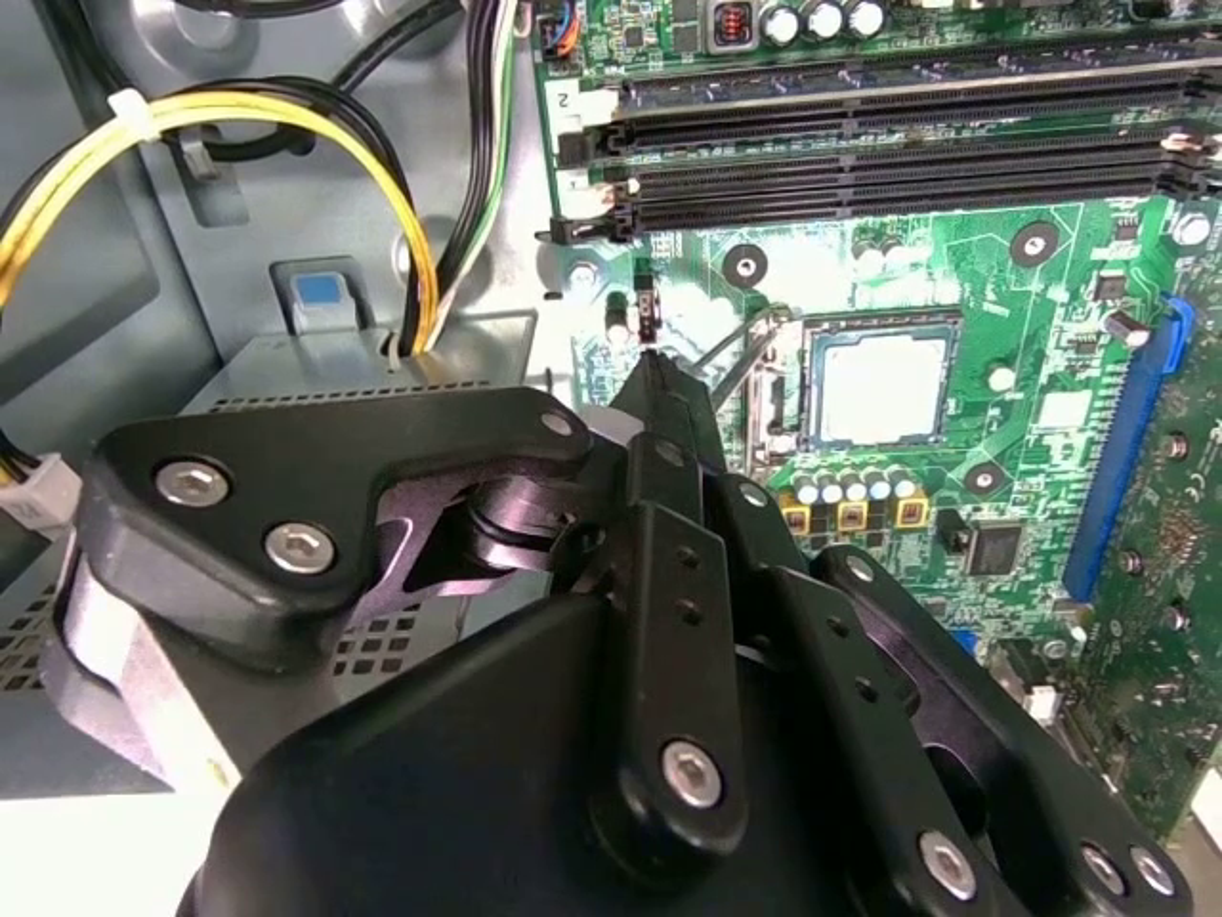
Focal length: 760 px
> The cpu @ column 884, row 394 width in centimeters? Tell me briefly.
3.8 cm
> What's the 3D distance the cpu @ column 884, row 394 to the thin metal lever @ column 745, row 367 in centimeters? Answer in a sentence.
My estimate is 4.1 cm.
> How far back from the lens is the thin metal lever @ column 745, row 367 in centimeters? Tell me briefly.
21.6 cm from the camera.
